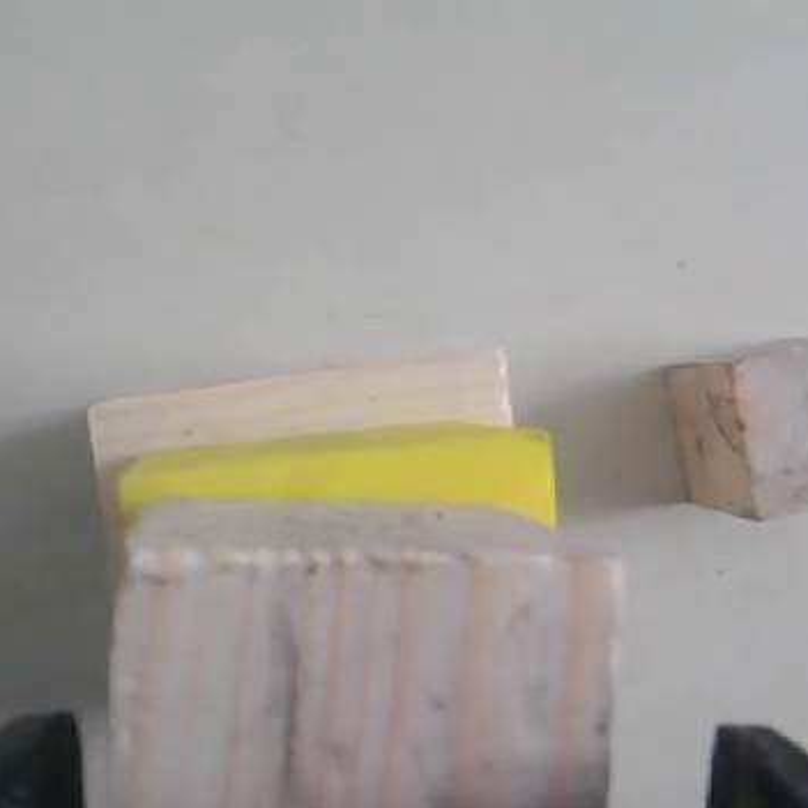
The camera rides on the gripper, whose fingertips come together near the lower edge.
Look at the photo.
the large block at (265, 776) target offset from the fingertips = left 1.4 cm, up 1.1 cm, back 1.1 cm
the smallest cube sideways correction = right 9.1 cm
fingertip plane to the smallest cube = 15.7 cm
